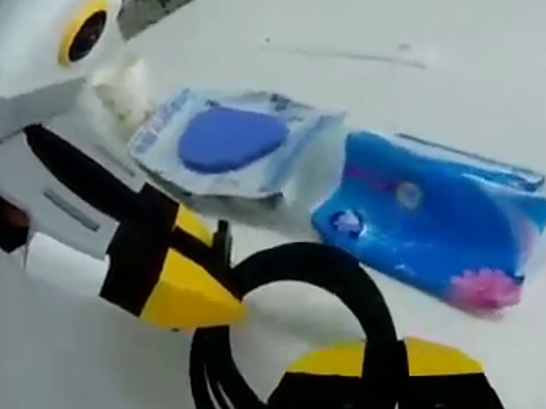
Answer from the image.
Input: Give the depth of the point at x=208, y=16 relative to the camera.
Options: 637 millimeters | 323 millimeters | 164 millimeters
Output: 637 millimeters
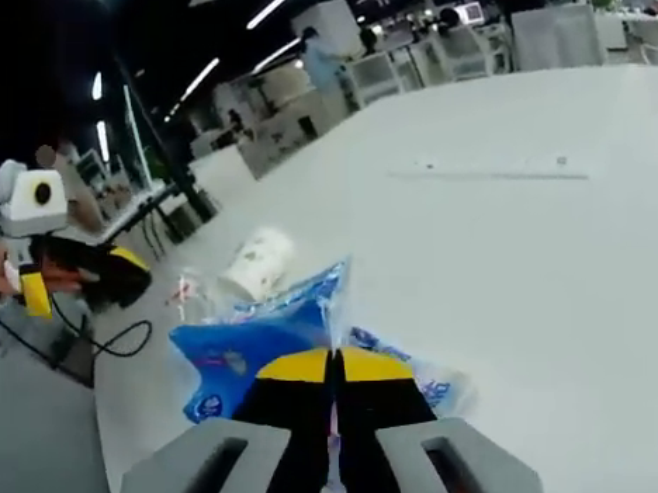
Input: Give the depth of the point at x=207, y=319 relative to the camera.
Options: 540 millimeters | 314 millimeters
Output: 314 millimeters
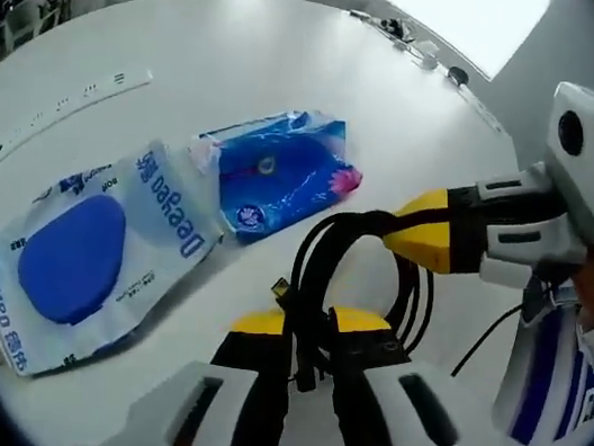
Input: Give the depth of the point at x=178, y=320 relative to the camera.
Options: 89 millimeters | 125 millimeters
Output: 125 millimeters
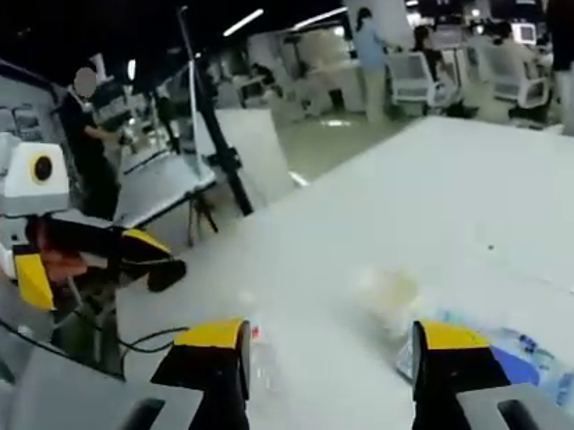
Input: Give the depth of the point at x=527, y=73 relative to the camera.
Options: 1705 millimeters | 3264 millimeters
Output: 1705 millimeters
